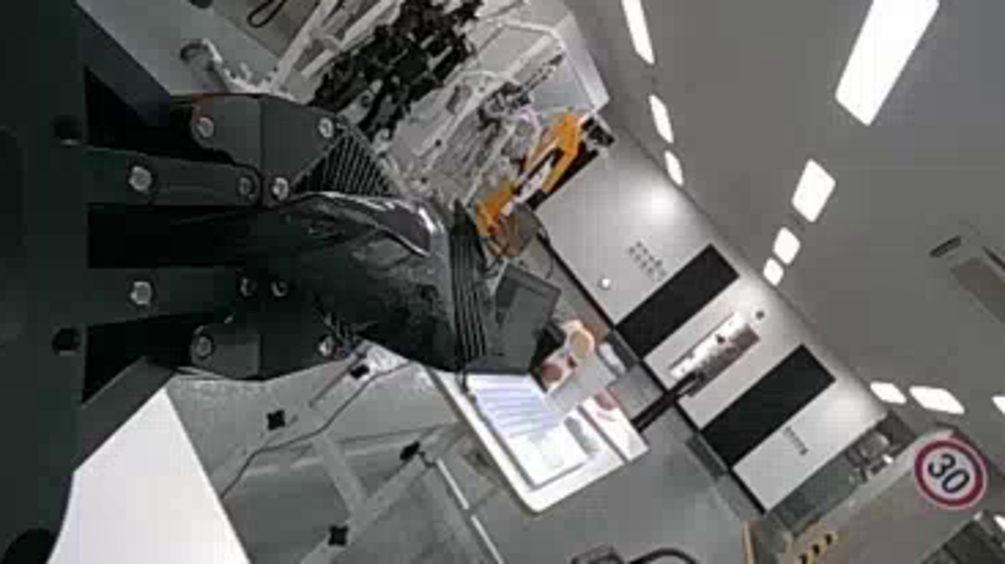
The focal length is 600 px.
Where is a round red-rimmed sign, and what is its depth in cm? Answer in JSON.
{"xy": [948, 464], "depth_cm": 404.8}
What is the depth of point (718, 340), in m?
8.703
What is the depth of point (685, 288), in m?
8.710
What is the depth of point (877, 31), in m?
2.819
